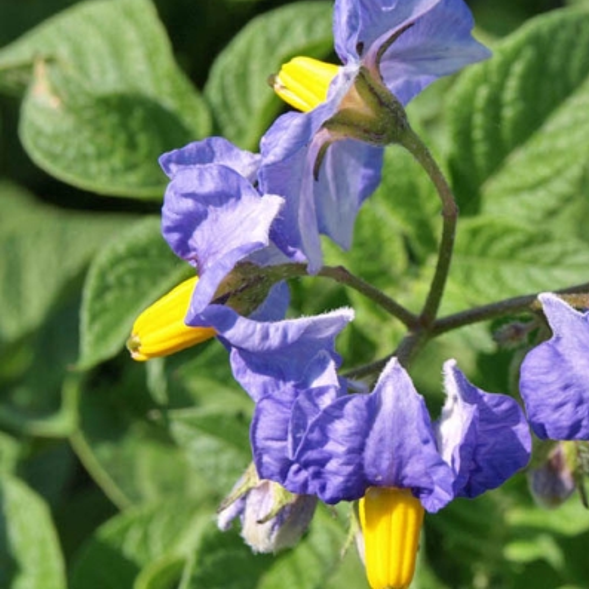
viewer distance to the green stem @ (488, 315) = 159 millimetres
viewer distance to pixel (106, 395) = 215 millimetres
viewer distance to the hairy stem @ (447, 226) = 156 millimetres
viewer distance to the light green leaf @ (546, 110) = 186 millimetres
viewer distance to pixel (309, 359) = 145 millimetres
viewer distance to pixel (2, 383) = 220 millimetres
